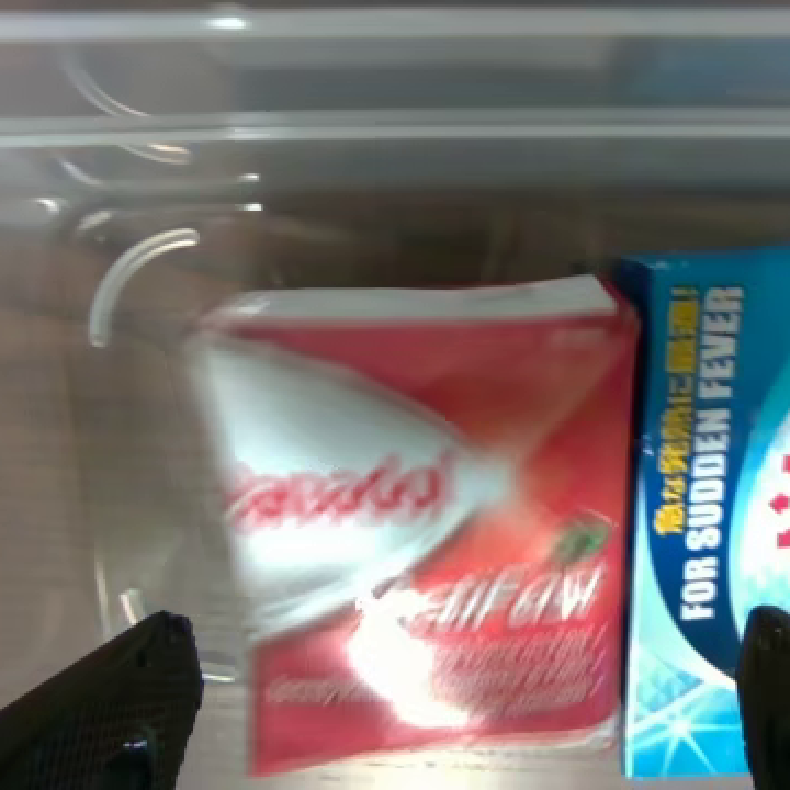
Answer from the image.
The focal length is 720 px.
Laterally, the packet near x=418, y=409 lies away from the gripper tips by 0.4 cm left.
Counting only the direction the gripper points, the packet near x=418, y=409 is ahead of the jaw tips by 3.1 cm.
